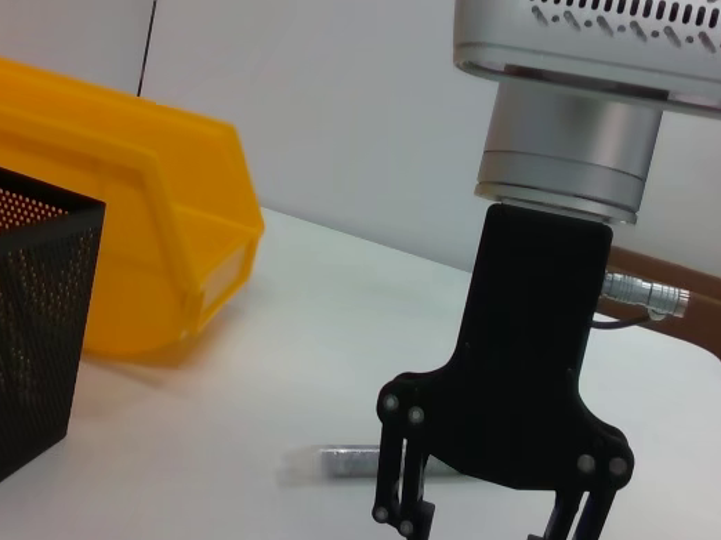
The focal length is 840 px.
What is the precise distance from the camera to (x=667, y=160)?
262.2cm

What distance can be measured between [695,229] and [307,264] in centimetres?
225.4

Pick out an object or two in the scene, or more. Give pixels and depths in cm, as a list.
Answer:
- knife (347,460): 39.8 cm

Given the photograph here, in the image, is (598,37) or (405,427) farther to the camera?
(405,427)

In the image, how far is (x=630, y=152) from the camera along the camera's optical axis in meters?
0.254

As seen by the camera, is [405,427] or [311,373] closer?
[405,427]

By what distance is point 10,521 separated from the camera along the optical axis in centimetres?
31.1

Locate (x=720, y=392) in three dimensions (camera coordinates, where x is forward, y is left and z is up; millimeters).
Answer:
(663, -274, -94)

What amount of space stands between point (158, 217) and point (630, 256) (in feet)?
8.068

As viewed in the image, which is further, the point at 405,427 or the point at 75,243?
the point at 75,243

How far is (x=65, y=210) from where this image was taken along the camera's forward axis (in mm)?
342

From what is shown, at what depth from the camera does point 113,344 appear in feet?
1.445

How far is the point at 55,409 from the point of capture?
352mm

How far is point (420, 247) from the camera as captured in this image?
83.9cm

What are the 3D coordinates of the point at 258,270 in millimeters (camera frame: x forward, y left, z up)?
(654, 79, 0)

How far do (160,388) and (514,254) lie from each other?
0.789 feet

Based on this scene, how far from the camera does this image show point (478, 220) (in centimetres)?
82.2

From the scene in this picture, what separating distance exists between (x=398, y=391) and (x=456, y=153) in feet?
1.819
